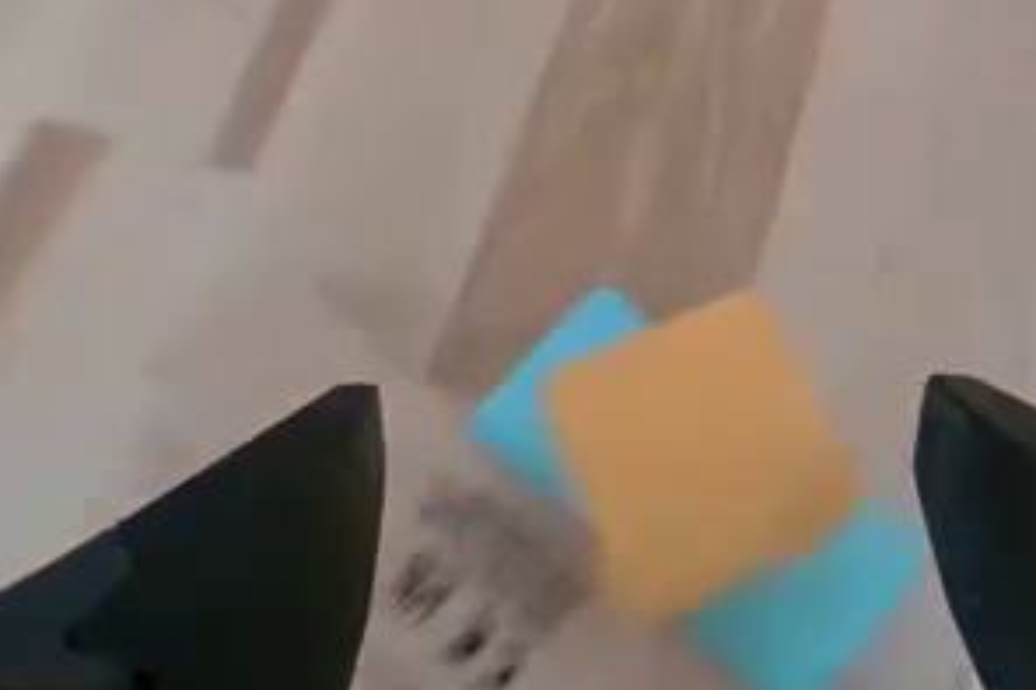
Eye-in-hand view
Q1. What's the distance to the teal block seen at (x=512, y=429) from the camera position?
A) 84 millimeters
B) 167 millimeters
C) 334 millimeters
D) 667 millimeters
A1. B) 167 millimeters

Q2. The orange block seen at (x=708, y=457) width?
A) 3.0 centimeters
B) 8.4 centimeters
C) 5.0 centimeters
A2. A) 3.0 centimeters

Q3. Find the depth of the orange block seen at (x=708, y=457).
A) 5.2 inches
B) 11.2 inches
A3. A) 5.2 inches

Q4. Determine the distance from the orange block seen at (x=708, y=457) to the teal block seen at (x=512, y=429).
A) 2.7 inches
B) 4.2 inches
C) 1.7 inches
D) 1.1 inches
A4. C) 1.7 inches

